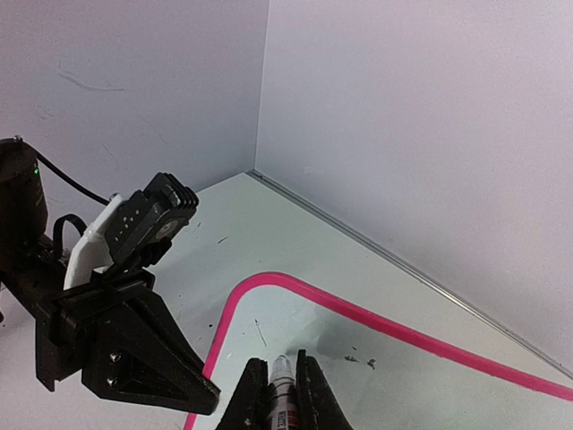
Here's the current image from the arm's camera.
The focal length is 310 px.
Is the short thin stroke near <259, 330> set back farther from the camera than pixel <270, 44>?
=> no
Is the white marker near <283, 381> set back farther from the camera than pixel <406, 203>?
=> no
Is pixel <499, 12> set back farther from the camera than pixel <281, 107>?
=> no
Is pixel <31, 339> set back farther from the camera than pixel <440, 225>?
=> no
